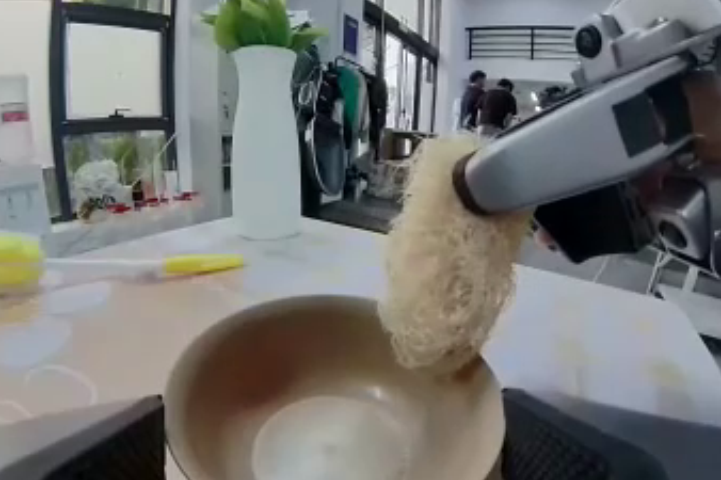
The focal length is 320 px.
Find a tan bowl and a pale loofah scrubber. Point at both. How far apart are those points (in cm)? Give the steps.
Tan bowl: at (331, 427), depth ~ 13.2 cm
Pale loofah scrubber: at (442, 263), depth ~ 11.5 cm
Gap in the image plane ~ 8.6 cm
Depth gap = 13.2 - 11.5 = 1.7 cm
Distance = sqrt(gap in the image plane**2 + depth gap**2) = sqrt(8.6**2 + 1.7**2) = 8.8 cm
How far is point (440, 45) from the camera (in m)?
6.52
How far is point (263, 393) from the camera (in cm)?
13.9
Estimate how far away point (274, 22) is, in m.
0.32
